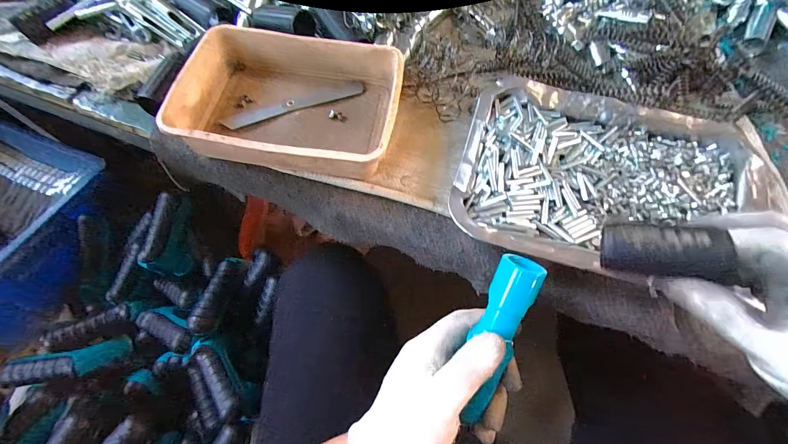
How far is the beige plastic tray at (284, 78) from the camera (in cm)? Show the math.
Endpoints: (169, 88), (396, 119)
True span ~ 22.3 cm
Span in pixels = sqrt((396 - 169)**2 + (119 - 88)**2) = 229 px
Focal length ~ 340 px
Depth = focal length * true span / span in pixels = 340 * 22.3 / 229 = 33.1 cm
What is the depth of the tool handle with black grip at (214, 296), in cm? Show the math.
Endpoints: (239, 259), (196, 335)
True span ~ 12.2 cm
Span in pixels = sqrt((239 - 196)**2 + (335 - 259)**2) = 87 px
Depth = focal length * true span / span in pixels = 340 * 12.2 / 87 = 47.7 cm
